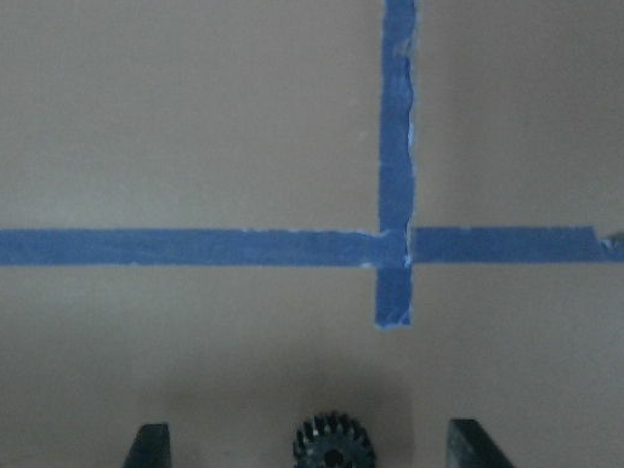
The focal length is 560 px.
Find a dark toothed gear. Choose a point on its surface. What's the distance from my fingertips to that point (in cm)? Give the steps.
Where the fingertips would meet: pixel (305, 443), depth: about 16.0 cm
Dark toothed gear: pixel (333, 446), depth: about 15.0 cm
Ahead = object depth - fingertip depth = 15.0 - 16.0 = -1.0 cm
Right of the fingertips: about 0.7 cm
Down from the fingertips: about -0.3 cm
Straight-line distance = sqrt(ahead^2 + right^2 + down^2) = sqrt((-1.0)^2 + 0.7^2 + (-0.3)^2) = 1.3 cm
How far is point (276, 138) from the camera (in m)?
0.150
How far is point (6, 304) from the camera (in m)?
0.154
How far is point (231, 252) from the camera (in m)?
0.153
